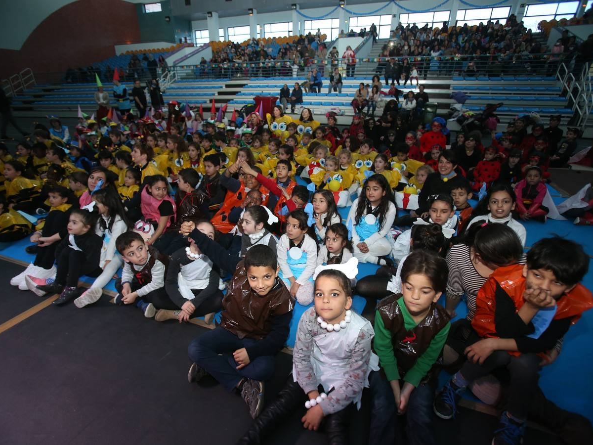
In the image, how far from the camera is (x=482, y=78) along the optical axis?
11710mm

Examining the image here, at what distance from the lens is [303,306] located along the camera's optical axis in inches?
107

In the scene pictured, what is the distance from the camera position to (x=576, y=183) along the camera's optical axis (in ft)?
18.0

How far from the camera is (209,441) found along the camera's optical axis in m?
1.60

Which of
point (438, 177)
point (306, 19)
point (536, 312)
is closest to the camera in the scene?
point (536, 312)

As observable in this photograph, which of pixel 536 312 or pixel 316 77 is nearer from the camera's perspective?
pixel 536 312

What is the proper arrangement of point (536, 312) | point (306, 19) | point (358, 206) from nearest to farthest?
1. point (536, 312)
2. point (358, 206)
3. point (306, 19)

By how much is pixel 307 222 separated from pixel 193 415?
1.58 meters

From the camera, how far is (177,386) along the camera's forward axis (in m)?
1.90

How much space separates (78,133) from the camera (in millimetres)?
7520

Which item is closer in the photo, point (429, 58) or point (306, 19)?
point (429, 58)

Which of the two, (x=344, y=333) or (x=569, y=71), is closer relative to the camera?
(x=344, y=333)

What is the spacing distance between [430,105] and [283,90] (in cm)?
510

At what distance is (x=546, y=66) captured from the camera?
10745 millimetres

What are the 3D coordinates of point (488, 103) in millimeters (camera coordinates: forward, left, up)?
(10469, -6525, 4064)

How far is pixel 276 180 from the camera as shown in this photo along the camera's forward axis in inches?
174

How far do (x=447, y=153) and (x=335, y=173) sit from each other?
1610 millimetres

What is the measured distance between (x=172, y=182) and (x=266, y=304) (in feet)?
13.7

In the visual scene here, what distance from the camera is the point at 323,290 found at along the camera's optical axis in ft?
4.99

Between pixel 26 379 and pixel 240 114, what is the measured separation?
28.4ft

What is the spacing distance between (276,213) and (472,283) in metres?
2.11

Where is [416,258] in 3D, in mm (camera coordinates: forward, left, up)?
(1603, -629, -191)

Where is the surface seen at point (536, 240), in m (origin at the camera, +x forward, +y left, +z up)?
(3.72, -2.88, -0.22)
